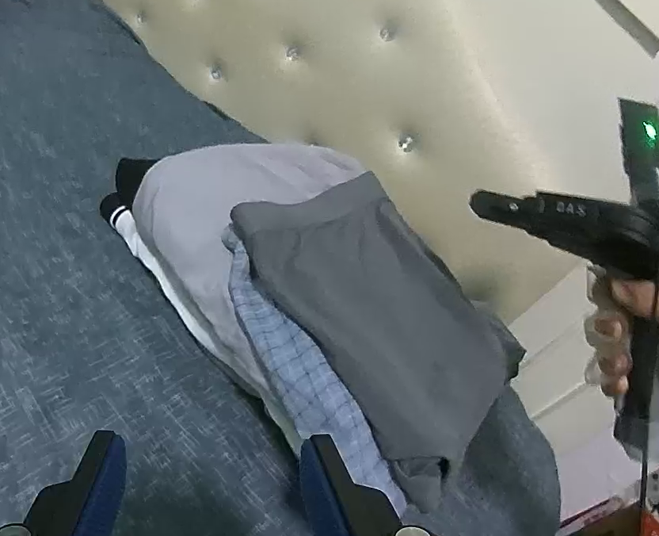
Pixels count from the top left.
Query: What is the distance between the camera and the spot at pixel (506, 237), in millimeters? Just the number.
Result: 568
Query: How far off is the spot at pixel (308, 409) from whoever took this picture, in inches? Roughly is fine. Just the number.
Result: 12
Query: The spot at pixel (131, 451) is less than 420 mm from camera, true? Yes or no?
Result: Yes.
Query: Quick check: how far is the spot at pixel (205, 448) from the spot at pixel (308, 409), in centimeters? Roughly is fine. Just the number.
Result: 11
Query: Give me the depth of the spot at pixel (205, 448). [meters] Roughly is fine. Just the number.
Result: 0.35
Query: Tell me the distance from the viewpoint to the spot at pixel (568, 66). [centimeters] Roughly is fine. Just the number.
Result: 48
